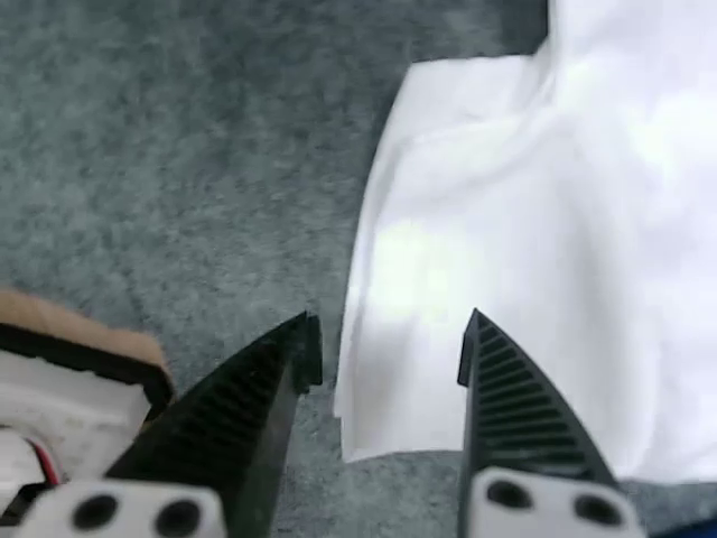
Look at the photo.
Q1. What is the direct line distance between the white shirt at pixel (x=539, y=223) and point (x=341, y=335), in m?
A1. ~0.068 m

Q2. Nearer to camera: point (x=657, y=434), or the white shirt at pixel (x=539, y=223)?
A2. The white shirt at pixel (x=539, y=223)

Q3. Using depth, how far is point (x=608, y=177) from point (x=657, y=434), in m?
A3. ~0.100 m

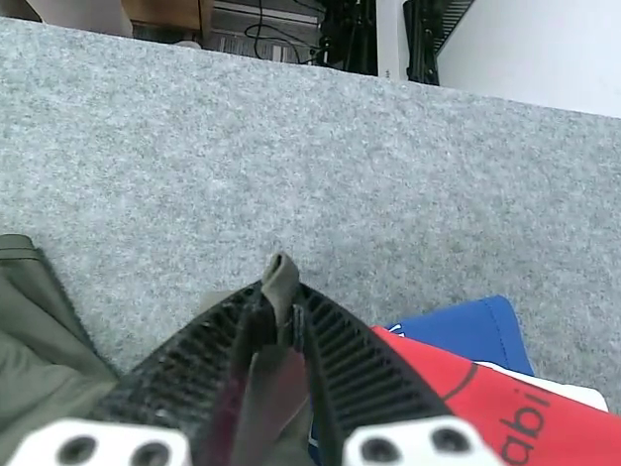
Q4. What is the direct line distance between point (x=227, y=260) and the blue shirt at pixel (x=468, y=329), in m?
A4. ~0.160 m

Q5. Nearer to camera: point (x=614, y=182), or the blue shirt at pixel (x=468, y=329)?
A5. The blue shirt at pixel (x=468, y=329)

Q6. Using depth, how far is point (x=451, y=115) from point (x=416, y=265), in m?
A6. ~0.122 m

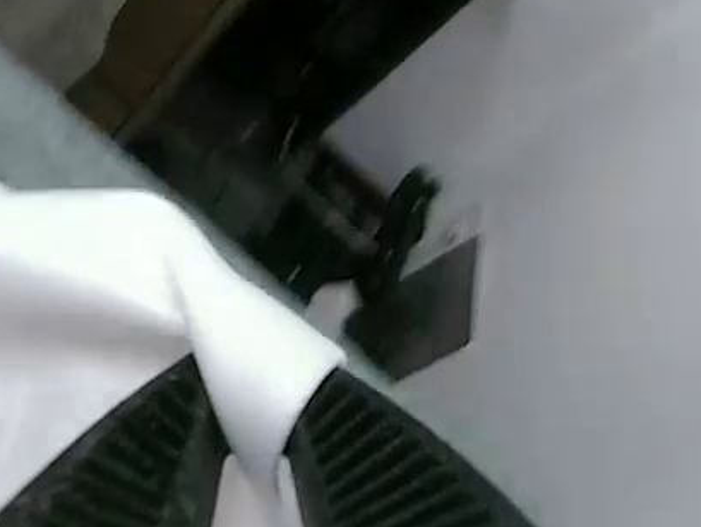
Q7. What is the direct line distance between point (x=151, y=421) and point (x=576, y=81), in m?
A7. ~1.082 m

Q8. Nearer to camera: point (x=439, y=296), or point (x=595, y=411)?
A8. Point (x=595, y=411)

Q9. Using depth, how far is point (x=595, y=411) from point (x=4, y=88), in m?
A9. ~0.647 m

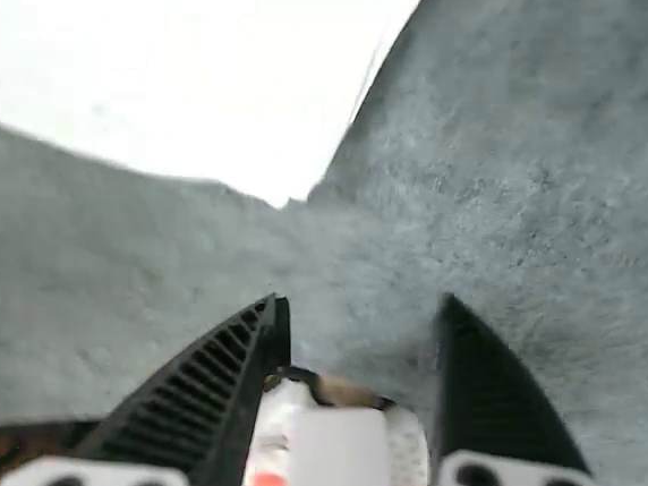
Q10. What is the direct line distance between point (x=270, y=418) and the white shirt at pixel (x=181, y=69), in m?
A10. ~0.156 m

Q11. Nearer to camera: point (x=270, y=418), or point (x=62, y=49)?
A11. Point (x=62, y=49)

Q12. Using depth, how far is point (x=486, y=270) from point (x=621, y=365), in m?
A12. ~0.085 m

